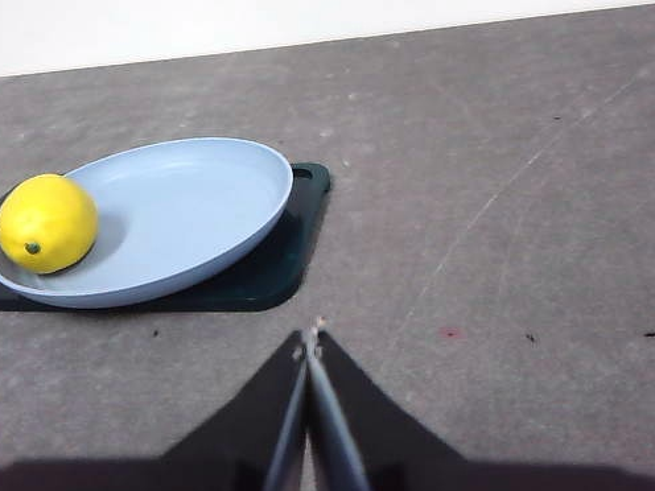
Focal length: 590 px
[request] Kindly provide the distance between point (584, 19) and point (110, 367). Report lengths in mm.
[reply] 621 millimetres
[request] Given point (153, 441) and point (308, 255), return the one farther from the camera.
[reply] point (308, 255)
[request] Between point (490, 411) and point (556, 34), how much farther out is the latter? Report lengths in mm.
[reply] 382 millimetres
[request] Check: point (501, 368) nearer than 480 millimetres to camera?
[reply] yes
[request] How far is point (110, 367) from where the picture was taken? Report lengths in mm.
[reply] 312 millimetres
